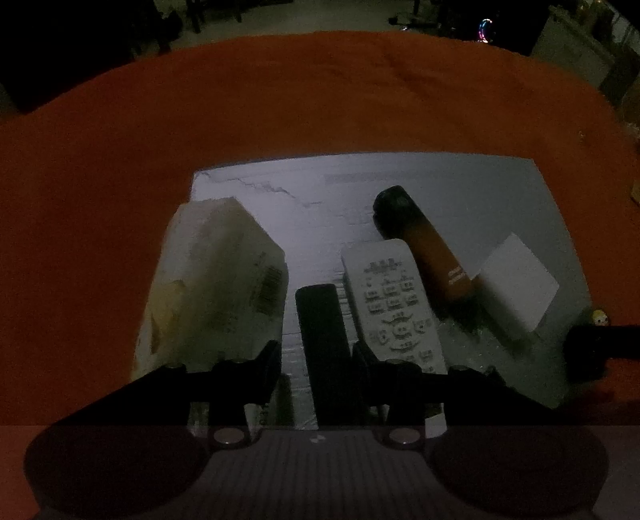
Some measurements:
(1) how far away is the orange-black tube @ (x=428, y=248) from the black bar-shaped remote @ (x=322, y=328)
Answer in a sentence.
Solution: The distance from the black bar-shaped remote @ (x=322, y=328) to the orange-black tube @ (x=428, y=248) is 10.5 centimeters.
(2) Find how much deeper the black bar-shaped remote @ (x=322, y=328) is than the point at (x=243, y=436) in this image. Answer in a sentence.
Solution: Compared with the point at (x=243, y=436), the black bar-shaped remote @ (x=322, y=328) is farther from the lens by 9.9 centimeters.
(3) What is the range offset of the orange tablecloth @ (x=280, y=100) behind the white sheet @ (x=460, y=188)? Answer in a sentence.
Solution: Measured from the camera, the orange tablecloth @ (x=280, y=100) sits behind the white sheet @ (x=460, y=188) by 10.2 centimeters.
